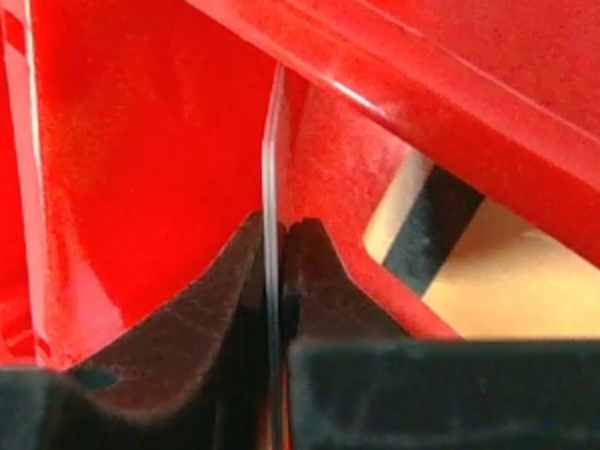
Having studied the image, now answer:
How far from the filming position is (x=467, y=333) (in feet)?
0.614

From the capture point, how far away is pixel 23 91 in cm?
13.4

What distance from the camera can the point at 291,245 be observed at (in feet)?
0.412

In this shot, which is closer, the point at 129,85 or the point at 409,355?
the point at 409,355

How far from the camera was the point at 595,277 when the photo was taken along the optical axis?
0.153m

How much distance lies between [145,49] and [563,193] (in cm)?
9.4

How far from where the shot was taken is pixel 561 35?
0.333ft

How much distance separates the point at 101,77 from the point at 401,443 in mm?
119

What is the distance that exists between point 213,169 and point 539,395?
15.6cm

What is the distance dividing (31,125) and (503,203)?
92 mm

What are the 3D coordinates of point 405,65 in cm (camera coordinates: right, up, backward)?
(1.1, 1.6, -7.7)

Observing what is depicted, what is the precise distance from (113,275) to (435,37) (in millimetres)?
110

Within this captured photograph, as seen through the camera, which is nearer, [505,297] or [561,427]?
[561,427]

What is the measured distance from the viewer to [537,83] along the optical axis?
0.093 metres

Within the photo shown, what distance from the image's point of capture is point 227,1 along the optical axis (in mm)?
88

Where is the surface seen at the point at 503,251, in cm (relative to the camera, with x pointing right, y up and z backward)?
(4.2, -0.5, -16.5)

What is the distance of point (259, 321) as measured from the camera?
0.097 metres

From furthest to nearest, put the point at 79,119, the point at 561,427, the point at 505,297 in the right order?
1. the point at 505,297
2. the point at 79,119
3. the point at 561,427

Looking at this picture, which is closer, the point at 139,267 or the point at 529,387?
the point at 529,387

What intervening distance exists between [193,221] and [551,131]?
130 millimetres

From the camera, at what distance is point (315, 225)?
137mm

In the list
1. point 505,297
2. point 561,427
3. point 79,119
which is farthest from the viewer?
point 505,297

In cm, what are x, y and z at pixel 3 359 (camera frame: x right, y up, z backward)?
(-8.6, -3.8, -23.4)
